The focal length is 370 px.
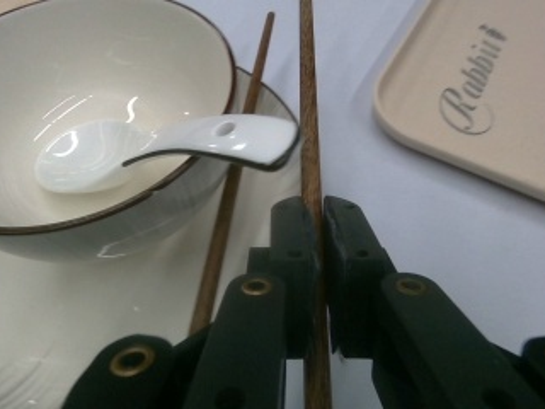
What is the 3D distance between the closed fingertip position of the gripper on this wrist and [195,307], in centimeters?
6.6

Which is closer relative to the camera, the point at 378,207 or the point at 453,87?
the point at 378,207

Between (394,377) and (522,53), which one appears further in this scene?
(522,53)

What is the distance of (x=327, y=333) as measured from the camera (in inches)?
3.26

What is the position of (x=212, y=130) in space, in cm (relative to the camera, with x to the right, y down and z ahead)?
(-1.7, -2.1, 10.6)

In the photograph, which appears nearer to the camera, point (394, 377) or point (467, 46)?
point (394, 377)

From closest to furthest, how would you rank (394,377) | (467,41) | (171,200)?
(394,377)
(171,200)
(467,41)

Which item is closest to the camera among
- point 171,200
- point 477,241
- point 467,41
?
point 171,200

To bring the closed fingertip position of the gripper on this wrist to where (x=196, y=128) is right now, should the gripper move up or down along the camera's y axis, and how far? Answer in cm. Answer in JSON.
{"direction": "up", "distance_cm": 3.0}

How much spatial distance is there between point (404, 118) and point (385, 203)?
57 mm

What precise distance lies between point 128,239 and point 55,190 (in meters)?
0.061

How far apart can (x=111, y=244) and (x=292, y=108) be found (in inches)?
5.37

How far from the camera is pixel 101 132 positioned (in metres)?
0.168

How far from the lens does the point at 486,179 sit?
191 mm

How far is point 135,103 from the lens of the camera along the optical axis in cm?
17.0

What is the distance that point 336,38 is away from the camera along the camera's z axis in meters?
0.248

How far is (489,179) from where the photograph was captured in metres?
0.191

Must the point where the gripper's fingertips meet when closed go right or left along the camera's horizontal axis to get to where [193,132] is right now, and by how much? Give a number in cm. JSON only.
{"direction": "left", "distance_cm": 3.5}

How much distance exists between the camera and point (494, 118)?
20.9 cm

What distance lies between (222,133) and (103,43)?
0.326 feet

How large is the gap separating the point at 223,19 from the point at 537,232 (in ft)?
0.760

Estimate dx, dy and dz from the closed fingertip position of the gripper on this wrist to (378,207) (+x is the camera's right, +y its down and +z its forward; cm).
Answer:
(4.2, -0.6, 7.1)

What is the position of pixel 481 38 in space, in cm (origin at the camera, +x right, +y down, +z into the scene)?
(13.9, -11.1, 24.3)

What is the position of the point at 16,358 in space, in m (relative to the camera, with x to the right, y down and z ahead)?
(-0.100, 0.060, 0.144)

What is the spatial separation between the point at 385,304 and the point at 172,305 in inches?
4.41

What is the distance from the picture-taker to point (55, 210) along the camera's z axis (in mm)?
156

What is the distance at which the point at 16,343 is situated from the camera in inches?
5.82
